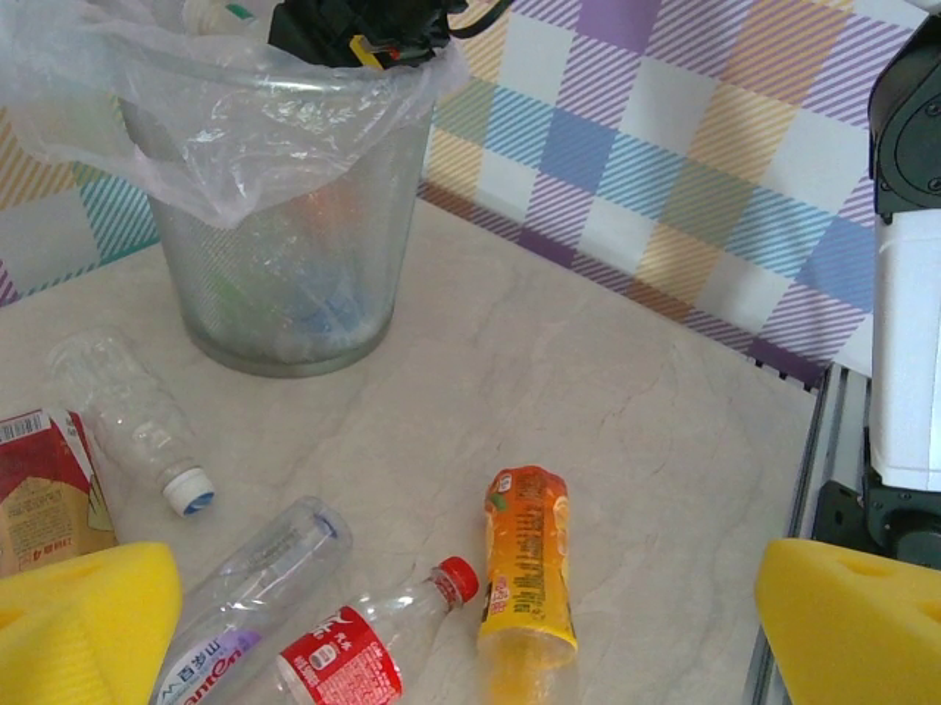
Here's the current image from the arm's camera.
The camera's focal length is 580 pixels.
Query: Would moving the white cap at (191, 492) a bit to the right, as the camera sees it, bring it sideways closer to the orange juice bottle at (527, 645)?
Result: Yes
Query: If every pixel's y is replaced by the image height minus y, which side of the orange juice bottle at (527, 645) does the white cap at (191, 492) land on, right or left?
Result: Left
